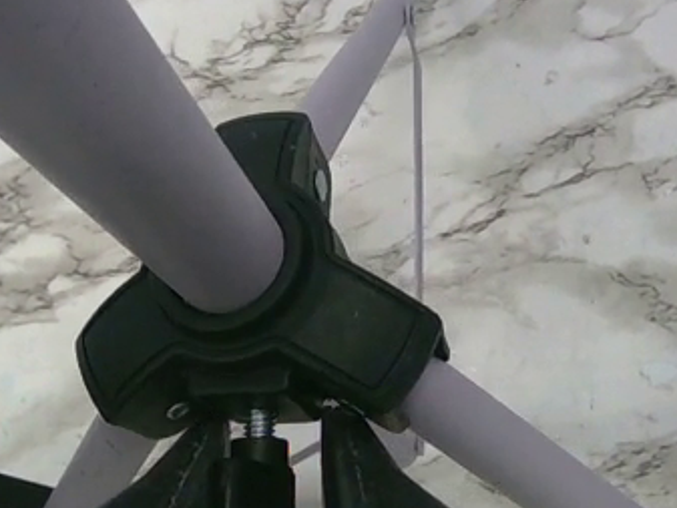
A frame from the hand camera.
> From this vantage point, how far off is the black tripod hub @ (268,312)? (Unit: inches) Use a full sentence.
The black tripod hub @ (268,312) appears at a camera distance of 4.6 inches.
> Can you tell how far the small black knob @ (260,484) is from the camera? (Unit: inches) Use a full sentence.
The distance between the lens and the small black knob @ (260,484) is 5.1 inches.
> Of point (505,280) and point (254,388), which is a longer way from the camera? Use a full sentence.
Of the two, point (505,280) and point (254,388), the farther is point (505,280).
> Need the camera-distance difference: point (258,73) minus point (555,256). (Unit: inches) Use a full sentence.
Relative to point (555,256), point (258,73) is further back by 3.0 inches.
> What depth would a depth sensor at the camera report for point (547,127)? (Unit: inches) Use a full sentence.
In camera coordinates, point (547,127) has a depth of 14.6 inches.
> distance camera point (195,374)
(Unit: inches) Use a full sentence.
Measured from the camera, point (195,374) is 4.9 inches away.
